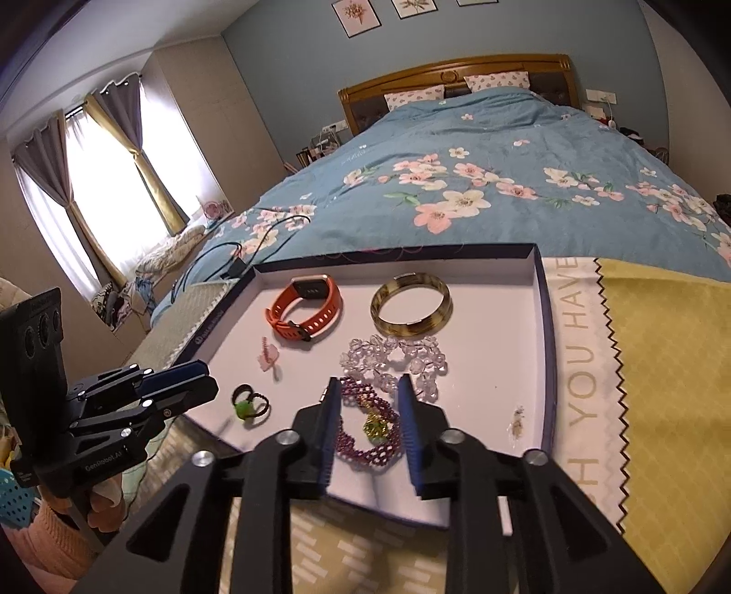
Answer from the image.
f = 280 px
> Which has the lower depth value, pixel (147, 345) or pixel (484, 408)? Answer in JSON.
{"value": "pixel (484, 408)"}
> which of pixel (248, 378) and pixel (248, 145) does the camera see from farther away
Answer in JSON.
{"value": "pixel (248, 145)"}
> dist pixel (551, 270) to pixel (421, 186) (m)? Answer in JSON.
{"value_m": 0.390}
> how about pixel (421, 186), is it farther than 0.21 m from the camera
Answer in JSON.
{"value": true}
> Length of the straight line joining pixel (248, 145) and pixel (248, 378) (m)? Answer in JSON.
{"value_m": 2.767}
